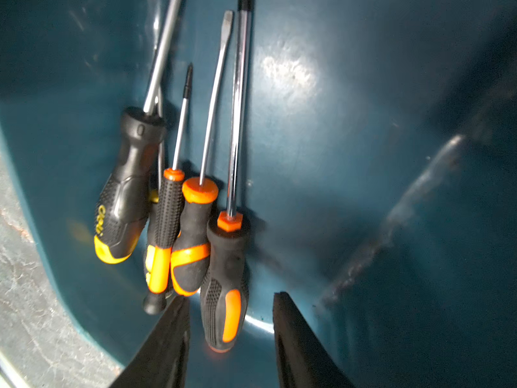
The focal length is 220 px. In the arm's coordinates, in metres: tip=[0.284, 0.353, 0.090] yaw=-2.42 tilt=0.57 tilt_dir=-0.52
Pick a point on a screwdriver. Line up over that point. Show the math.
Screwdriver: pixel (224, 296)
Where the gripper would land: (252, 277)
Offset right in the picture ≈ -0.015 m
Offset up in the picture ≈ -0.004 m
Picture right, in the arm's axes = (cos(yaw), sin(yaw)) = (cos(-2.42), sin(-2.42)) = (-0.751, -0.661)
Picture up, in the arm's axes = (-sin(yaw), cos(yaw)) = (0.661, -0.751)
Move = offset right × picture right + offset up × picture up = -0.015 × (-0.751, -0.661) + (-0.004) × (0.661, -0.751) = (0.009, 0.013) m
Goal = tip + move = (0.284, 0.353) + (0.009, 0.013) = (0.293, 0.366) m
Distance to move = √(0.009² + 0.013²) = 0.016 m
Lined up before moving (within 0.02 m)? 0.016 < 0.02, so yes
